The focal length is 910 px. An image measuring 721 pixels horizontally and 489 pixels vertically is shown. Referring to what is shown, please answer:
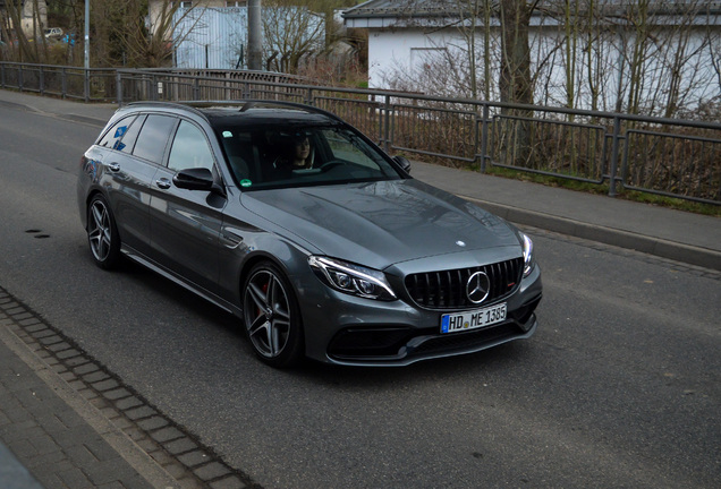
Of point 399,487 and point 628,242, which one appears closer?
point 399,487

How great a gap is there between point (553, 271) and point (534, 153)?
5.06 metres

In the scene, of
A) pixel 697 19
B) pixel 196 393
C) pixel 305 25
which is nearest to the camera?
pixel 196 393

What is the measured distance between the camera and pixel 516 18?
15047mm

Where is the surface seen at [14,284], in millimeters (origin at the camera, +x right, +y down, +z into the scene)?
(-2937, 341, 7730)

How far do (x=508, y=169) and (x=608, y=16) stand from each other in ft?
9.66

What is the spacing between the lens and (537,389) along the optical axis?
5.52 metres

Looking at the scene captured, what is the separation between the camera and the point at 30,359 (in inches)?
230

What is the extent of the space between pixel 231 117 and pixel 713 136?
22.1 feet

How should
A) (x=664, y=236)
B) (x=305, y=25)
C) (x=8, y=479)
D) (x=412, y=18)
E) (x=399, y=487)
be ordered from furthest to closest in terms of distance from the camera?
(x=305, y=25) → (x=412, y=18) → (x=664, y=236) → (x=399, y=487) → (x=8, y=479)

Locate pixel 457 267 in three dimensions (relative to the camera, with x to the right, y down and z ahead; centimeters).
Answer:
(58, 14, 545)

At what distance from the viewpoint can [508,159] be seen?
13.9m

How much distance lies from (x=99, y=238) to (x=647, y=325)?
4784 millimetres

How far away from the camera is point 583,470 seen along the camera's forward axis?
4.46m

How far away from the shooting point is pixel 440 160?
15047 millimetres

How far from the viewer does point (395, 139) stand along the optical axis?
50.6ft

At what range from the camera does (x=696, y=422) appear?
200 inches

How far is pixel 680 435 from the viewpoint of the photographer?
16.1 ft

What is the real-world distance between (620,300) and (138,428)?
436cm

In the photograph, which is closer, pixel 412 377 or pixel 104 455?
pixel 104 455

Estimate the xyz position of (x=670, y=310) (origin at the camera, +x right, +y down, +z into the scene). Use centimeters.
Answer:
(251, 54, 737)

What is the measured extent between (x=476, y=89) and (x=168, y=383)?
11.6 metres

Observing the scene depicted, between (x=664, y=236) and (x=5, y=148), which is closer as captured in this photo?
(x=664, y=236)
